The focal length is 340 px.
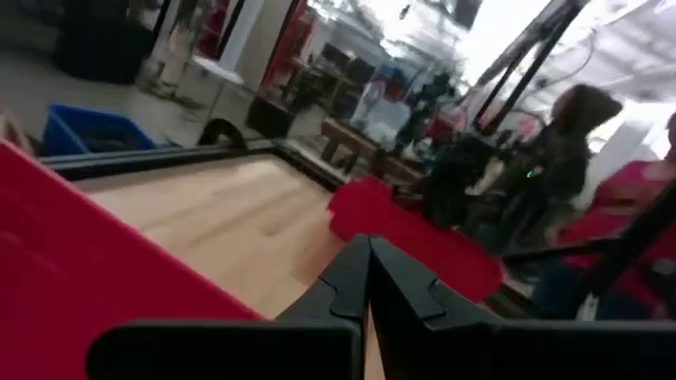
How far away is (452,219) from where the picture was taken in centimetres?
56.0

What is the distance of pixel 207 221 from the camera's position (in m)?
0.434

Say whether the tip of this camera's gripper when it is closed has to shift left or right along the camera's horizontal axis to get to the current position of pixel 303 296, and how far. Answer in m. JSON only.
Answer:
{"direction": "left", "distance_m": 0.017}

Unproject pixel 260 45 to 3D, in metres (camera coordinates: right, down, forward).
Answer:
(-1.117, -2.057, 4.761)

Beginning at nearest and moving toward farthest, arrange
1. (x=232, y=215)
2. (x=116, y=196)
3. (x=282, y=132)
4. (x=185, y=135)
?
(x=116, y=196) → (x=232, y=215) → (x=185, y=135) → (x=282, y=132)

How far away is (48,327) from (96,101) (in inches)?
126.31

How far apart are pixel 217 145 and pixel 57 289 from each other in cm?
50.6

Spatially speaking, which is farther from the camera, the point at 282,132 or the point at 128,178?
the point at 282,132

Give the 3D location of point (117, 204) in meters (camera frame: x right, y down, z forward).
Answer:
(-0.247, 0.013, 0.376)

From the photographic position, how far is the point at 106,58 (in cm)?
305.3

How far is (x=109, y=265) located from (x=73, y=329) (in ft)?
0.158

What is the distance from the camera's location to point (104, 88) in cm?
305.0

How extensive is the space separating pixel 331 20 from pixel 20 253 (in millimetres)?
5529

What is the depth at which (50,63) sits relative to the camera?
290.8 centimetres

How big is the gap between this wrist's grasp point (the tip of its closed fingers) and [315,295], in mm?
45

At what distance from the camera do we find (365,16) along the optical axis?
16.620 ft

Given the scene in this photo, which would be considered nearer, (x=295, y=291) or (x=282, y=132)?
(x=295, y=291)

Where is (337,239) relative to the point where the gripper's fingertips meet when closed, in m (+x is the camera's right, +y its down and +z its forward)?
(-0.015, 0.060, 0.475)

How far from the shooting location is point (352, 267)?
0.080m

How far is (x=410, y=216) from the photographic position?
0.544 metres

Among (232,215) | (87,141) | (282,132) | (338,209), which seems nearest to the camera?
(232,215)

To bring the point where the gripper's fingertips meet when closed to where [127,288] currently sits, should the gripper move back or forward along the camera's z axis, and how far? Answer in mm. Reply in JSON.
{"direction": "forward", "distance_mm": 93}

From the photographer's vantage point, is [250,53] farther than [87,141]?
Yes

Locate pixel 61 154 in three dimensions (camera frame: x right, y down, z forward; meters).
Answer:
(-1.445, -0.199, 1.755)

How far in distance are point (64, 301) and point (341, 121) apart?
1.926 meters

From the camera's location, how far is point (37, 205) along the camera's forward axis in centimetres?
19.8

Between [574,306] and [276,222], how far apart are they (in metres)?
0.633
